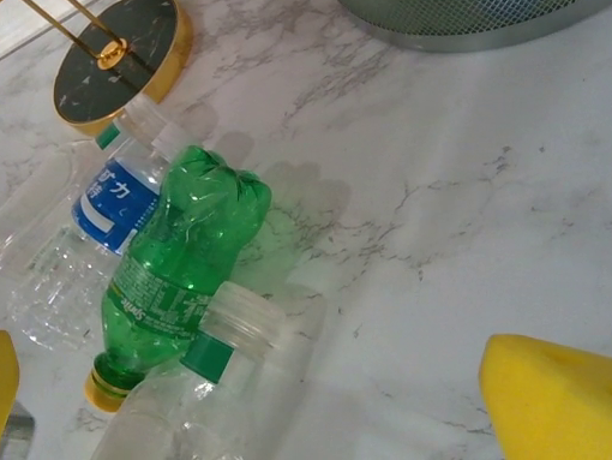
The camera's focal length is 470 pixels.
[request] Is the gripper going to be short of the green plastic bottle at pixel x=178, y=261 even after moving 30 cm in the direction it points?
[reply] no
[request] How distant is the blue label at pixel x=117, y=204 from the gripper fingertips, in centimetres? Number only.
[reply] 21.0
[request] Looking at the image, does the green plastic bottle at pixel x=178, y=261 sit to the right of the end effector?
[reply] no
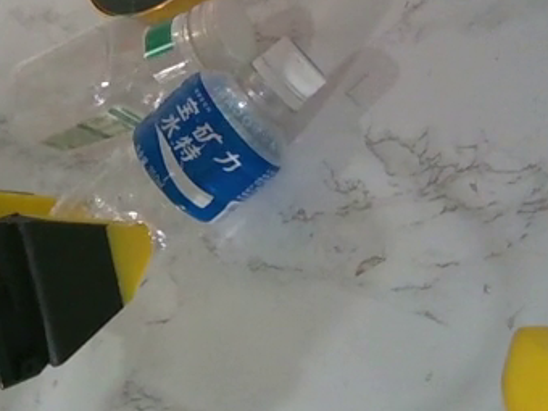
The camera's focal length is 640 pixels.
[request] Is the gripper going to be short of the blue label at pixel x=190, y=149 even after moving 9.6 cm in the direction it points?
[reply] yes
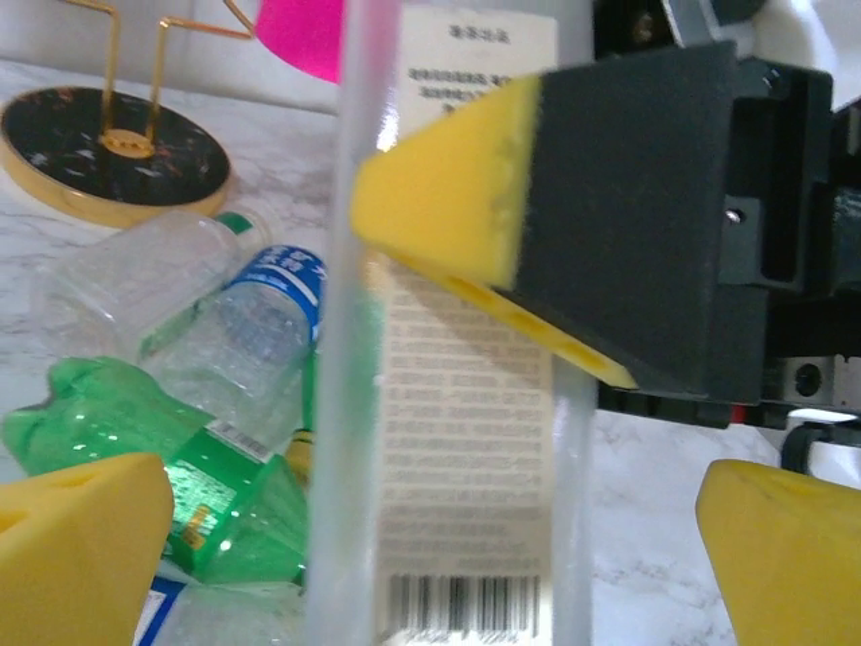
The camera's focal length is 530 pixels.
[request] Is the gripper going to be short of the green bottle at pixel x=240, y=510 even after moving 10 cm in the direction it points?
[reply] no
